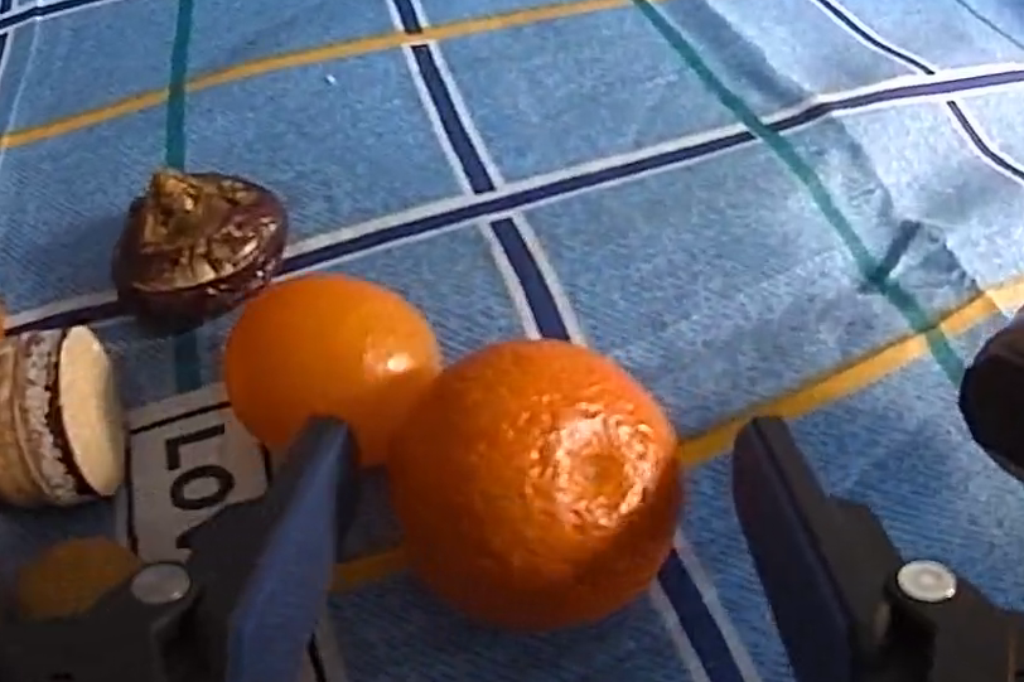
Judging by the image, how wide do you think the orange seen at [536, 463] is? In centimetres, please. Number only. 4.3
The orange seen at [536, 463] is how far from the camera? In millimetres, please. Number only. 101
